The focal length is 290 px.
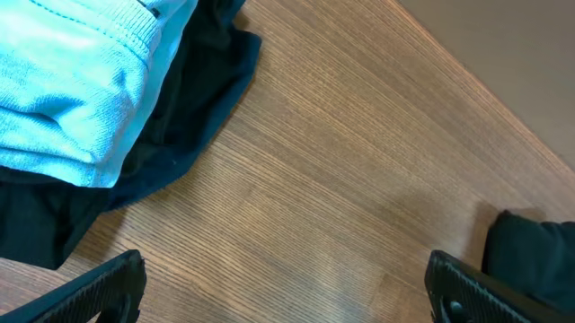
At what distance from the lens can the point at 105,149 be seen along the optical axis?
117 millimetres

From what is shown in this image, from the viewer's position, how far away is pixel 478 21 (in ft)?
1.055

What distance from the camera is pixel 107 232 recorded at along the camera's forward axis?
0.221 metres

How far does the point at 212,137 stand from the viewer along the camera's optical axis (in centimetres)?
25.7

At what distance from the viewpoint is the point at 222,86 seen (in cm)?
25.2

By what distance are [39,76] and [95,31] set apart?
0.026 metres

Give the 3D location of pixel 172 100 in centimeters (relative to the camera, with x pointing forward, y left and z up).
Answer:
(19.9, 7.9, 4.2)

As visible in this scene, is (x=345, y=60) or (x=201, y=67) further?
(x=345, y=60)

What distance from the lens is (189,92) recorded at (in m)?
0.232

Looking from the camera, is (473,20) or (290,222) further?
(473,20)

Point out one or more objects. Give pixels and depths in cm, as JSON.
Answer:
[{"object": "light-blue garment", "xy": [73, 90], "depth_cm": 10.8}]

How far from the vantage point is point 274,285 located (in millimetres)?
259

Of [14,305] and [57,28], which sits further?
[14,305]

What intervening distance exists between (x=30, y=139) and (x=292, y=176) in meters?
0.196

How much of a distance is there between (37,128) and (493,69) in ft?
1.464

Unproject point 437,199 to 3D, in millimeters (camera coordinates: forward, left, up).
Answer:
(335, -173, -43)

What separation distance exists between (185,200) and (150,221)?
3.1 centimetres

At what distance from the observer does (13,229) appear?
0.155 meters
